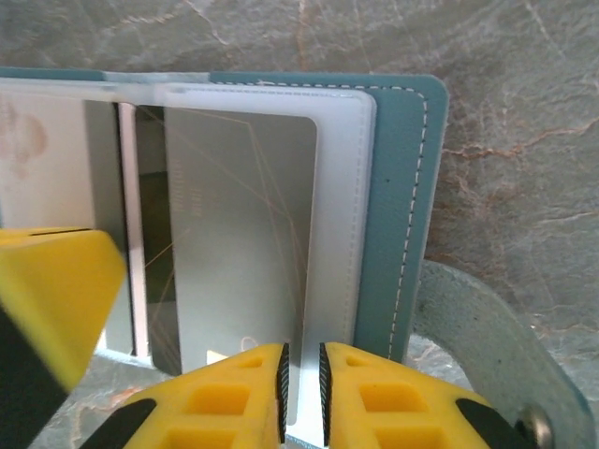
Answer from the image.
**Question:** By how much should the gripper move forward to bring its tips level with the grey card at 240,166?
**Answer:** 1.6 centimetres

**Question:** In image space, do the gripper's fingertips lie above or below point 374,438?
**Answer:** above

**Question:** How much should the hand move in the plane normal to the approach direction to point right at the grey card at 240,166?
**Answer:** left by 1.5 centimetres and up by 4.6 centimetres

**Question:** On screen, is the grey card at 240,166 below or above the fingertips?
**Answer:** above

